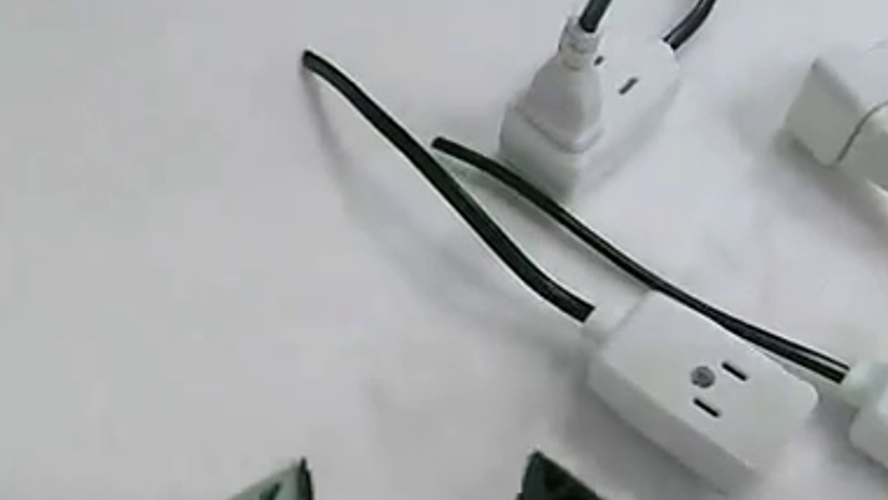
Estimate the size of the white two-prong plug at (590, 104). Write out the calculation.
Physical size ~ 4.5 cm
Endpoints: (535, 182), (632, 45)
Size in the image = sqrt((632 - 535)**2 + (182 - 45)**2) = 168 px
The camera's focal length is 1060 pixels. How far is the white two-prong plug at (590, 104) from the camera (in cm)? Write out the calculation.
Depth = focal length * physical size / size in the image = 1060 * 4.5 / 168 = 28.4 cm
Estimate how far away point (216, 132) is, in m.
0.282
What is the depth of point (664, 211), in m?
0.268
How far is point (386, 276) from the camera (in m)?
0.263
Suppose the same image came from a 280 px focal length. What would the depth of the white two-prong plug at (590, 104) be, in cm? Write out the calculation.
Depth = focal length * physical size / size in the image = 280 * 4.5 / 168 = 7.5 cm
